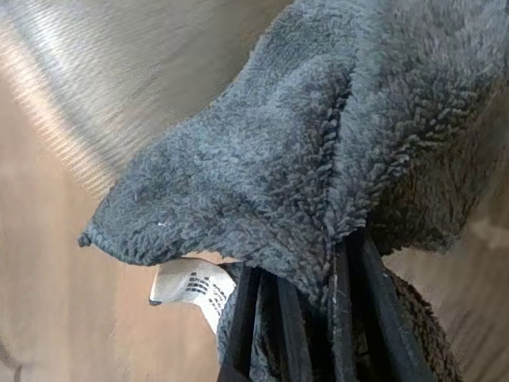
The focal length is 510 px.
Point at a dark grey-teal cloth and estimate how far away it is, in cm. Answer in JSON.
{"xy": [402, 79], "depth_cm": 10.5}
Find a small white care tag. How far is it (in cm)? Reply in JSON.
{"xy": [194, 281], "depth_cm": 12.8}
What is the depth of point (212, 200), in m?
0.107
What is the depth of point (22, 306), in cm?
84.0
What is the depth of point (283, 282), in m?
0.103
